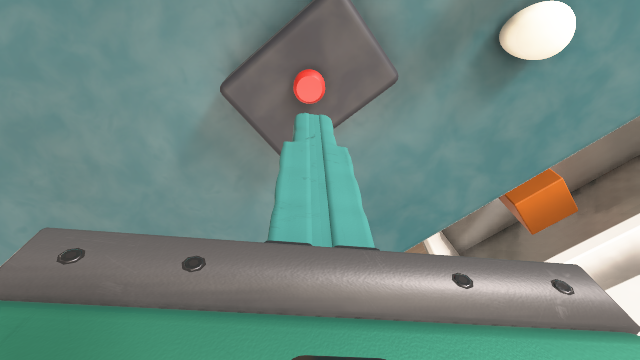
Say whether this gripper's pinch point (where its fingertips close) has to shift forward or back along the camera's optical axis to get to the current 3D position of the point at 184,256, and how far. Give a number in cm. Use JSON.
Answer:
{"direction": "back", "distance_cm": 13.4}

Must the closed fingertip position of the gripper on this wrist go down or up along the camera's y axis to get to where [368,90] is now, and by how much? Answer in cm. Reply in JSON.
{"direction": "up", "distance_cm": 5.4}

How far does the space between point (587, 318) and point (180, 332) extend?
80 mm

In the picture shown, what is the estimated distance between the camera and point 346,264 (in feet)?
0.25

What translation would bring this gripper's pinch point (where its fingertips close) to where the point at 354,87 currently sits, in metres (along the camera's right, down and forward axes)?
(0.037, -0.056, 0.105)

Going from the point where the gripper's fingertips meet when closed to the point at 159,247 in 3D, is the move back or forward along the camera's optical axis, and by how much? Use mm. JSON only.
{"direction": "back", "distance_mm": 132}

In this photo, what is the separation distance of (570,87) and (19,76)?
574mm

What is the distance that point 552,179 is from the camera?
60.3 centimetres

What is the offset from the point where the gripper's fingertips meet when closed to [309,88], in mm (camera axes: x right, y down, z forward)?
(-4, -51, 90)

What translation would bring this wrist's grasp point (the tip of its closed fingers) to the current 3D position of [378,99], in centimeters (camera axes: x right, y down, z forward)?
(6.8, -5.9, 16.2)

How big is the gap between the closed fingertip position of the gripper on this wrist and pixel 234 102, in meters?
0.14

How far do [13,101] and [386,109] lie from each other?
0.39m

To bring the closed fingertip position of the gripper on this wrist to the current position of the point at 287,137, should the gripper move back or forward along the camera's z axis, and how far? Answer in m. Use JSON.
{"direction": "forward", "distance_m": 0.127}

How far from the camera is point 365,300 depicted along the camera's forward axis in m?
0.07

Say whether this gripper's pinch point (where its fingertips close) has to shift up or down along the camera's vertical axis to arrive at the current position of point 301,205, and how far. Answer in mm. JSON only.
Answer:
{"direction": "down", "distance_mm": 37}

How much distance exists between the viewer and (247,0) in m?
0.32

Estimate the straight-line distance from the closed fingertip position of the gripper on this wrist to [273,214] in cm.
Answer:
10.6

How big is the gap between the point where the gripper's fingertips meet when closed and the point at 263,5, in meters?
0.18

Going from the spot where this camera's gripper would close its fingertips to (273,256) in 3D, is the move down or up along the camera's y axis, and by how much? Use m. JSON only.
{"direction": "down", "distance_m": 0.045}

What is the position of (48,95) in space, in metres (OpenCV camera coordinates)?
(-0.282, -0.088, 0.354)
